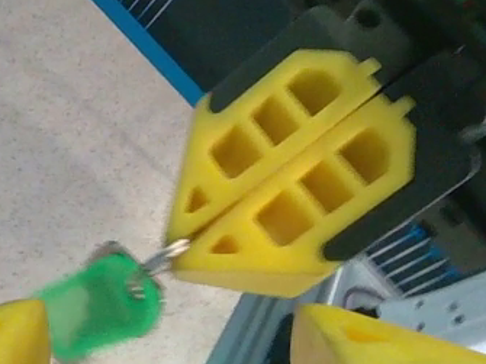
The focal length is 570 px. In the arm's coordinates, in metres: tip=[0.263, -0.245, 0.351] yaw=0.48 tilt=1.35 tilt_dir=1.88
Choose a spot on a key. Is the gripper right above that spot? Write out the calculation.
Key: at (103, 303)
Going straight down, the gripper lands: below the picture
Gap right in the picture ~ 0.011 m
Gap up in the picture ~ 0.028 m
Picture right, in the arm's axes = (cos(yaw), sin(yaw)) = (cos(0.48), sin(0.48)) = (0.887, 0.462)
Picture up, in the arm's axes = (-sin(yaw), cos(yaw)) = (-0.462, 0.887)
Move = gap right * picture right + gap up * picture up = 0.011 * (0.887, 0.462) + 0.028 * (-0.462, 0.887) = (-0.003, 0.030) m
Target = tip + move = (0.263, -0.245) + (-0.003, 0.030) = (0.260, -0.215) m
Distance to move = sqrt((-0.003)**2 + 0.030**2) = 0.030 m
Lined up (within 0.02 m)? 0.030 >= 0.02, so no
